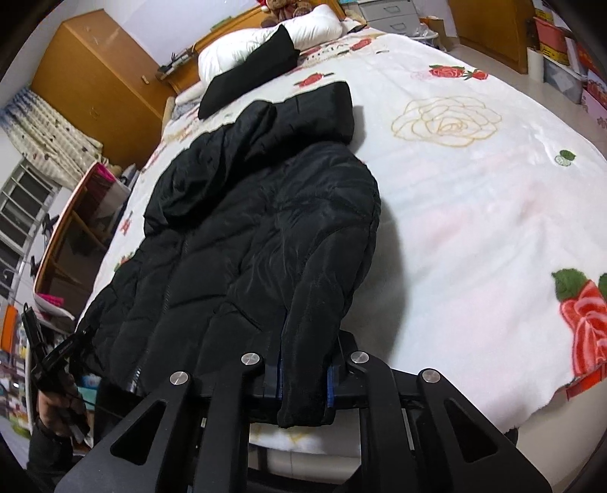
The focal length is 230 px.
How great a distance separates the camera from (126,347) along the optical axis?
0.197m

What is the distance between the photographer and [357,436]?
10.5 centimetres

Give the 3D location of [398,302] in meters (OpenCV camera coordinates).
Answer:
(0.063, 0.032, 0.143)

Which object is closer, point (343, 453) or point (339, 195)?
point (343, 453)

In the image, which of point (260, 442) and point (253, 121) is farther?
point (253, 121)

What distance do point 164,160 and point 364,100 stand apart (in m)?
0.942

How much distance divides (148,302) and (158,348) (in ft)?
0.329

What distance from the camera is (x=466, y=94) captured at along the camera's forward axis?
0.268 meters

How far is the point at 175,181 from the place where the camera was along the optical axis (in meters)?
0.340

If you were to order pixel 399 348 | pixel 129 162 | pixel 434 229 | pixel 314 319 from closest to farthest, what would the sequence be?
pixel 314 319 < pixel 399 348 < pixel 434 229 < pixel 129 162

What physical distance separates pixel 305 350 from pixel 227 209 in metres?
0.242

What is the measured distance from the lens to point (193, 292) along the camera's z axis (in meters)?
0.198

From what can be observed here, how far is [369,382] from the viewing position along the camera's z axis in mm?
65

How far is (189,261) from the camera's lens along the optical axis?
0.775 feet

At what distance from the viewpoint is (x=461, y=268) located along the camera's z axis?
0.131m

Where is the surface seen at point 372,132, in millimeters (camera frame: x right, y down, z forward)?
(108, -187, 311)

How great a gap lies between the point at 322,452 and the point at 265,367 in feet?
0.331
